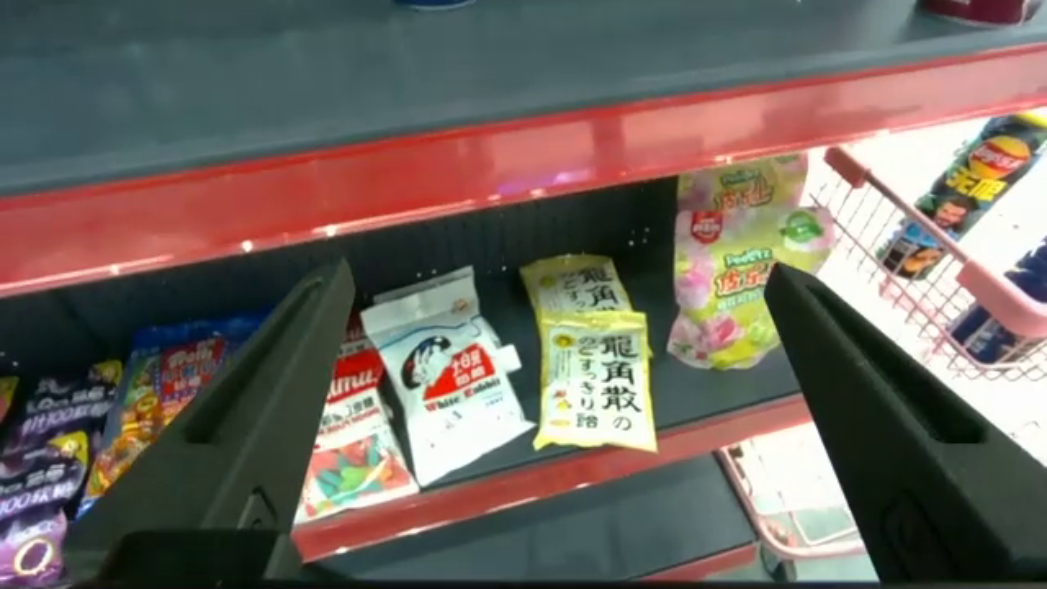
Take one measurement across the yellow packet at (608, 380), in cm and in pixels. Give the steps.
Actual size ≈ 12.3 cm
Opposite edges: (541, 379), (647, 381)
Size in pixels = sqrt((647 - 541)^2 + (381 - 379)^2) = 106 px
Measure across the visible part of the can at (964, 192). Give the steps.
Actual size ≈ 5.9 cm
Opposite edges: (944, 172), (985, 212)
Size in pixels = sqrt((985 - 944)^2 + (212 - 172)^2) = 57 px
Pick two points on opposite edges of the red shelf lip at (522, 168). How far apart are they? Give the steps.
Actual size ≈ 3.7 cm
Opposite edges: (515, 122), (528, 198)
Size in pixels = sqrt((528 - 515)^2 + (198 - 122)^2) = 77 px
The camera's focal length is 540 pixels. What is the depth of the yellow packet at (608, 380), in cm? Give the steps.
Depth = focal length * actual size / size in pixels = 540 * 12.3 / 106 = 62.7 cm
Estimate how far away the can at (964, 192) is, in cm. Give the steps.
Depth = focal length * actual size / size in pixels = 540 * 5.9 / 57 = 55.9 cm
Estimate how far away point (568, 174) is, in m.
0.272
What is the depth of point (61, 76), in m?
0.304
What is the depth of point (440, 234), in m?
0.690
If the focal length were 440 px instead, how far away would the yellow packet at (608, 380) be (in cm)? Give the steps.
Depth = focal length * actual size / size in pixels = 440 * 12.3 / 106 = 51.1 cm
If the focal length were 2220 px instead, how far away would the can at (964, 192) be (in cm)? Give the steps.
Depth = focal length * actual size / size in pixels = 2220 * 5.9 / 57 = 229.8 cm
